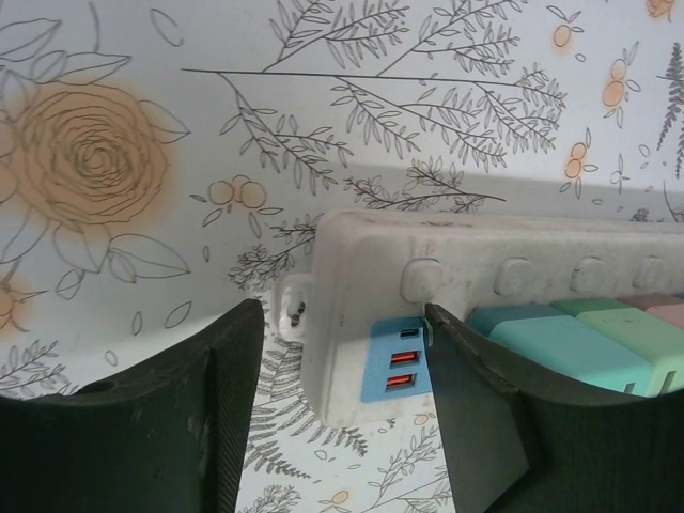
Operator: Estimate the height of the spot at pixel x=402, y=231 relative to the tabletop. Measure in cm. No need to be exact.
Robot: ~3 cm
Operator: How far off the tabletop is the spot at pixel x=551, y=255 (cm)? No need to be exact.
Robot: ~3 cm
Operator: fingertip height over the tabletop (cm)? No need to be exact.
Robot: ~2 cm
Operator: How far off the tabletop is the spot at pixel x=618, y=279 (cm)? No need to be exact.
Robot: ~3 cm
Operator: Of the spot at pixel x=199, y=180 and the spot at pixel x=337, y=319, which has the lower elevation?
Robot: The spot at pixel x=199, y=180
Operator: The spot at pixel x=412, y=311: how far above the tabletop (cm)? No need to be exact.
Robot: ~3 cm
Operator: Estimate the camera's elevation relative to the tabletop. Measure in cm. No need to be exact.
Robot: ~14 cm
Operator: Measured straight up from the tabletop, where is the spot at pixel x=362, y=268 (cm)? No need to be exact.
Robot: ~3 cm
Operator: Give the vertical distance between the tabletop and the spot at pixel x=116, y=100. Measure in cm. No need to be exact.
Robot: ~0 cm
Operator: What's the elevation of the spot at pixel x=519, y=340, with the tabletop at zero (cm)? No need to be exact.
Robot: ~5 cm
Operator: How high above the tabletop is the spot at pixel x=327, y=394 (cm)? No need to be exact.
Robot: ~3 cm
